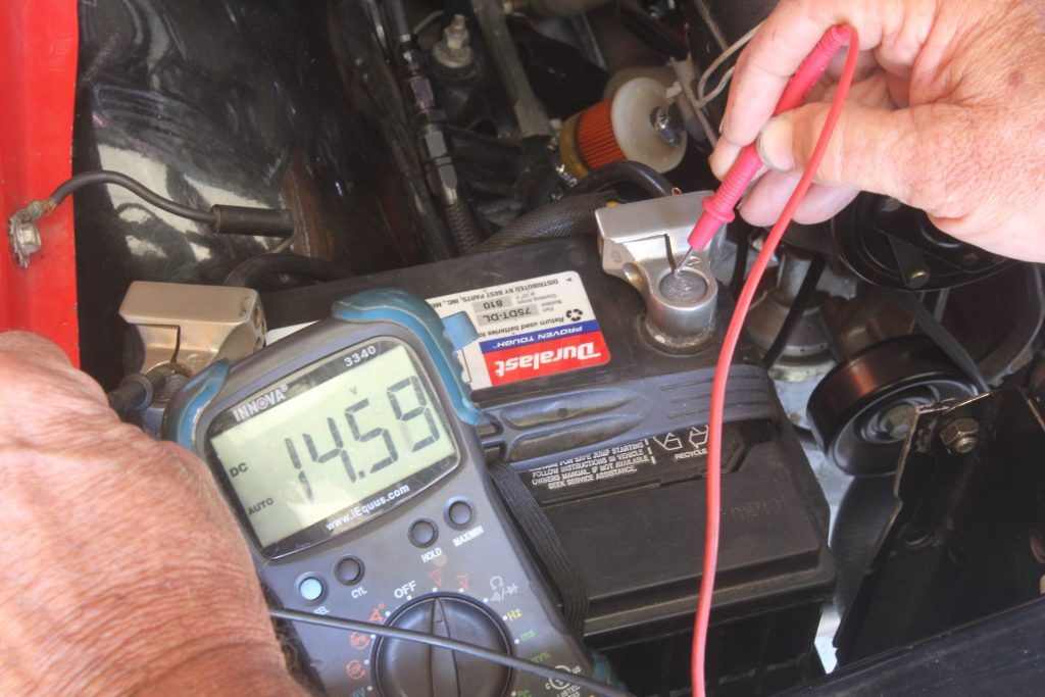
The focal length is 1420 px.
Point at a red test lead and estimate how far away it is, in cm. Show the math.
Location: (751, 153)
Edge pixels: (677, 271), (841, 26)
Size in pixels = sqrt((841 - 677)**2 + (271 - 26)**2) = 295 px
Actual size ~ 10.6 cm
Depth = focal length * actual size / size in pixels = 1420 * 10.6 / 295 = 51.0 cm
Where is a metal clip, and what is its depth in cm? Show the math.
Location: (656, 262)
Edge pixels: (634, 204), (698, 346)
Size in pixels = sqrt((698 - 634)**2 + (346 - 204)**2) = 156 px
Actual size ~ 6.1 cm
Depth = focal length * actual size / size in pixels = 1420 * 6.1 / 156 = 55.5 cm
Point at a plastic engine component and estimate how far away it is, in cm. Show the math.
Location: (620, 131)
Edge pixels: (560, 149), (666, 106)
Size in pixels = sqrt((666 - 560)**2 + (149 - 106)**2) = 114 px
Actual size ~ 5.7 cm
Depth = focal length * actual size / size in pixels = 1420 * 5.7 / 114 = 71.0 cm
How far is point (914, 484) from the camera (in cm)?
54.5
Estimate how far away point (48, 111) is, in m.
0.529
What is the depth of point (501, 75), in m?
0.745
